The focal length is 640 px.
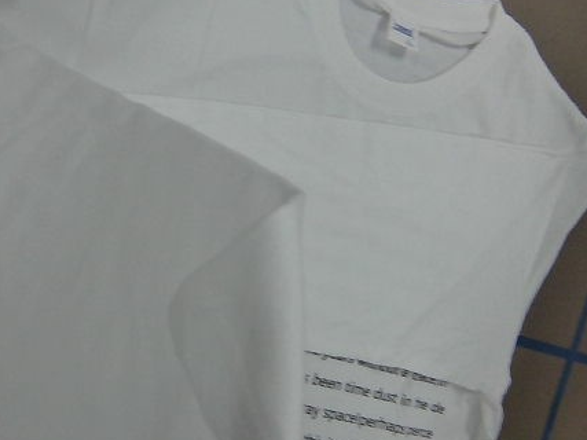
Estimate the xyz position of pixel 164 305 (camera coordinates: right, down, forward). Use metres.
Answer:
(-0.051, 0.034, 0.251)

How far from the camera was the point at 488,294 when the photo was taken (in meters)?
0.570

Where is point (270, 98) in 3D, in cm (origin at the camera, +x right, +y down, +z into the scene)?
(-1.7, -8.7, 45.2)

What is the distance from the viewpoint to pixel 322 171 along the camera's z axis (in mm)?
480

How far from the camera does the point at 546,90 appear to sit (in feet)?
1.915

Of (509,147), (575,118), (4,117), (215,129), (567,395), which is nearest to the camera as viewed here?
(4,117)

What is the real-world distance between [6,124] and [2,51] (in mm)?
45

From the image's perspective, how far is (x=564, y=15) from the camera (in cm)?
58.5

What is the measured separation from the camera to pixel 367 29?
0.485m

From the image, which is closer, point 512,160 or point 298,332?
point 298,332

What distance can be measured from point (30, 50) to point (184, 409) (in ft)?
0.754

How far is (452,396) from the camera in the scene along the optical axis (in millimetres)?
571

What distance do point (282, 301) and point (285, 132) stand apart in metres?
0.297

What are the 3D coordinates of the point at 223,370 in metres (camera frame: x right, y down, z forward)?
(-0.019, 0.041, 0.177)

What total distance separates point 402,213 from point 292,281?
1.151ft

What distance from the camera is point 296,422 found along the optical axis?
16.2 centimetres

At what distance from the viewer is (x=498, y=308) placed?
57.6 centimetres

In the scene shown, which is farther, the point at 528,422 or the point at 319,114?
the point at 528,422

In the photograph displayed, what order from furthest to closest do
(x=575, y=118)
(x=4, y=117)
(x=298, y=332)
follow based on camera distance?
(x=575, y=118), (x=4, y=117), (x=298, y=332)

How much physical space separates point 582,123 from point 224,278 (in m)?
0.521

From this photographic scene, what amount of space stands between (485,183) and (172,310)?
0.412 metres

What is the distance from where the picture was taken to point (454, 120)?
53.6 centimetres

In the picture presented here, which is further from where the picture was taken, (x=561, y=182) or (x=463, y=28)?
(x=561, y=182)
